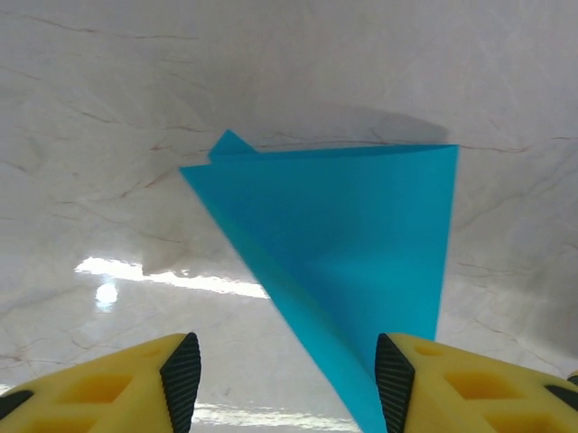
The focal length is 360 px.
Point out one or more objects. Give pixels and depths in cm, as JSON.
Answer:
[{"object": "plane", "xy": [361, 243], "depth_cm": 12.7}]

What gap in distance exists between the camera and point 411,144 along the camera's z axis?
127 mm

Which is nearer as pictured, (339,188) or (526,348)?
(339,188)

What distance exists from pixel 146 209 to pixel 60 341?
0.058 m

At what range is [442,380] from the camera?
6.6cm

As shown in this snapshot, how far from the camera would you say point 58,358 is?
126mm

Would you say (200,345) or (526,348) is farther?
(526,348)

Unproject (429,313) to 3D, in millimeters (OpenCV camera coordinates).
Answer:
(61, 40, 148)

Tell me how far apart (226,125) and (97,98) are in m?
0.038

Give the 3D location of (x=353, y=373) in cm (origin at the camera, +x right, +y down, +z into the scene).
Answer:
(2.9, 6.4, 14.6)

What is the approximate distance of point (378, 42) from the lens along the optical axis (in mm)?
114

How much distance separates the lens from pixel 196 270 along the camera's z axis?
126 mm

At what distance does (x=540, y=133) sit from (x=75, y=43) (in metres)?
0.163

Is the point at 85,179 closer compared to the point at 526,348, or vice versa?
the point at 85,179

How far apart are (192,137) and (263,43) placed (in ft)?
0.118

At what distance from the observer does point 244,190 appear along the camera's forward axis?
117 mm

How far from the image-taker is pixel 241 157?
0.116 m

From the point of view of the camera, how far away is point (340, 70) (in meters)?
0.114
